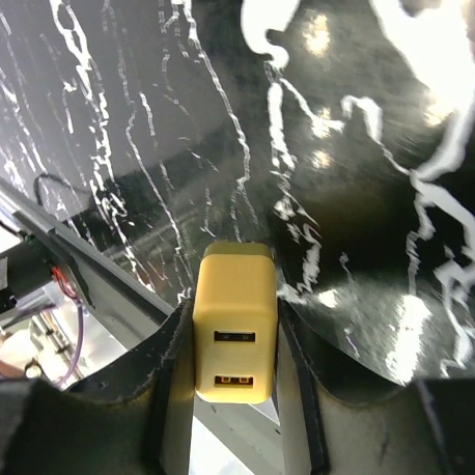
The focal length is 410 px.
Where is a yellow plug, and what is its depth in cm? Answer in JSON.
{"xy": [234, 313], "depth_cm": 12.0}
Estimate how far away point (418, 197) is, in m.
0.101
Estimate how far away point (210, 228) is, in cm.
18.9
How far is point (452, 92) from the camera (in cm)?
8.3
